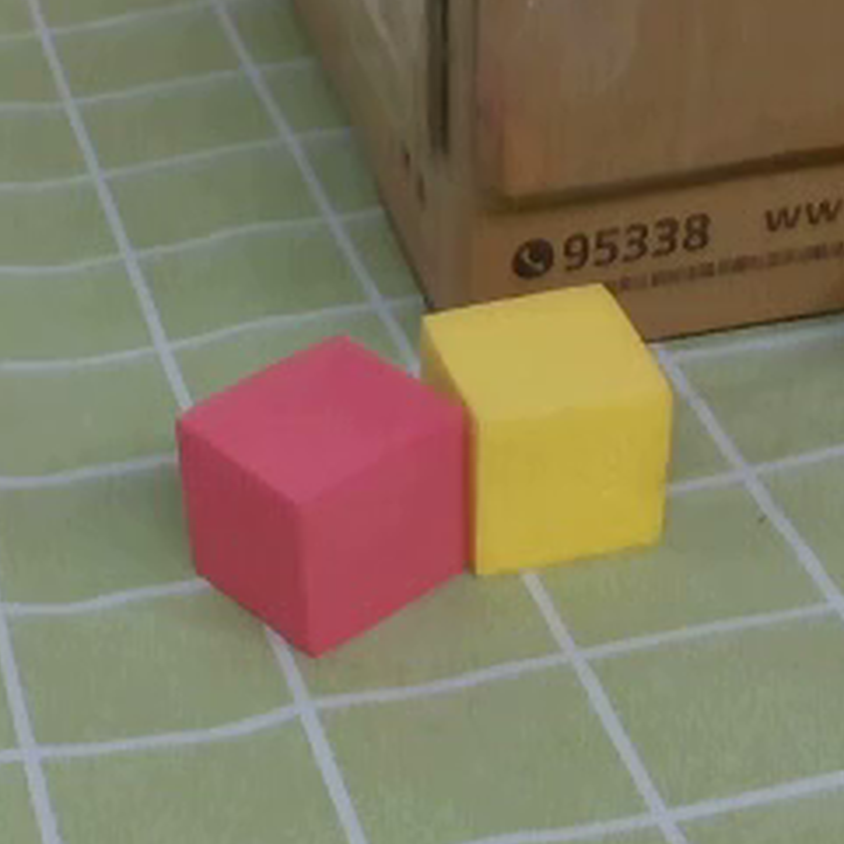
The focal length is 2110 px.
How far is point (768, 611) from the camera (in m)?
0.371
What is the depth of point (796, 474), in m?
0.400
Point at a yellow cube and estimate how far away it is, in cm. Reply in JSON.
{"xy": [551, 369], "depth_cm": 37.1}
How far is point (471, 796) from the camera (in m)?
0.344
